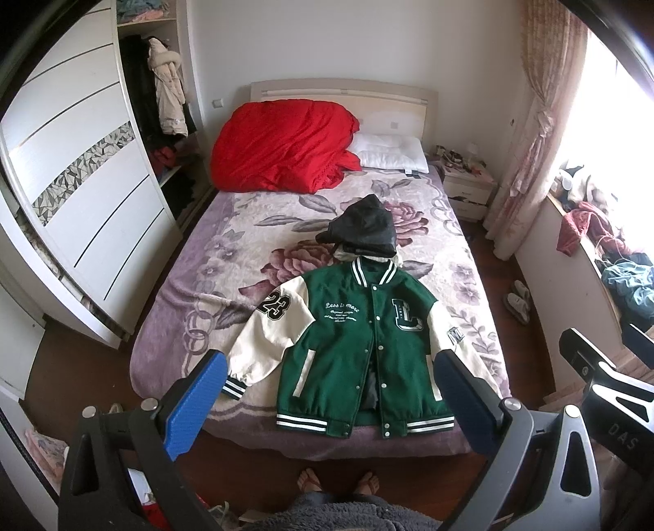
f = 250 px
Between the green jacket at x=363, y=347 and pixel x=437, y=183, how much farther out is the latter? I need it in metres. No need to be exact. In this image, pixel x=437, y=183 is behind the green jacket at x=363, y=347 by roughly 0.7 m.
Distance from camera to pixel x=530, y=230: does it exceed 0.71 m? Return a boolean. true
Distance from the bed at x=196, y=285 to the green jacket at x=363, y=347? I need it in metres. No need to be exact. The vector from the green jacket at x=363, y=347 to the bed at x=196, y=285 has a length of 0.7 m.
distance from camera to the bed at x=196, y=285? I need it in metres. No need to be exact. From the look of it, the bed at x=196, y=285 is 0.9 m from the camera.
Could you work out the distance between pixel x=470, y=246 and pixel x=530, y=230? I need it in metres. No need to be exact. distance from pixel x=470, y=246 to pixel x=530, y=230 is roughly 0.5 m
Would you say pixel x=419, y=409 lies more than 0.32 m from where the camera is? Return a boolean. true
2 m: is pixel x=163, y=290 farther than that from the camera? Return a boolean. false
